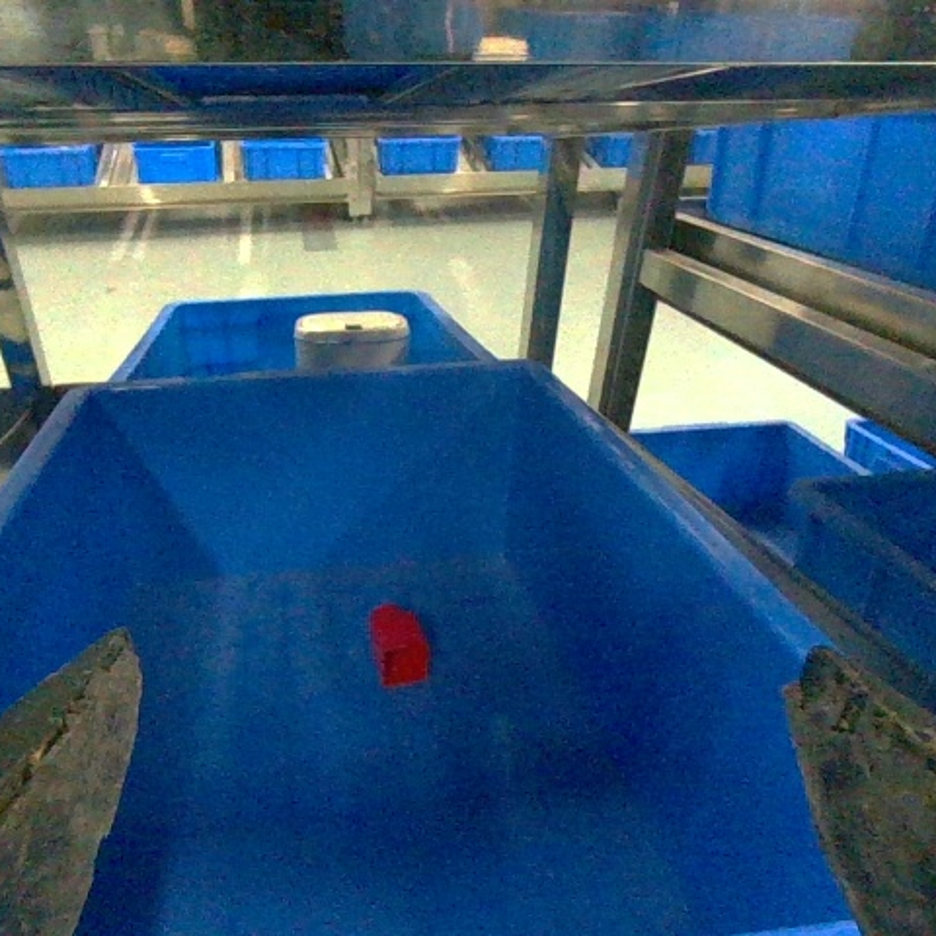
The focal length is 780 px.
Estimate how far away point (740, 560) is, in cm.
35.0
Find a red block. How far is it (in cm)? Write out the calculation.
Position in the image: (400, 646)
Edge pixels: (394, 605), (407, 684)
Size in pixels = √((407 - 394)² + (684 - 605)²) = 80 px
Real size ≈ 5.6 cm
Depth = focal length · real size / size in pixels = 780 · 5.6 / 80 = 54.6 cm
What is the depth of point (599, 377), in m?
1.072
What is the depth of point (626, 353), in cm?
103.7
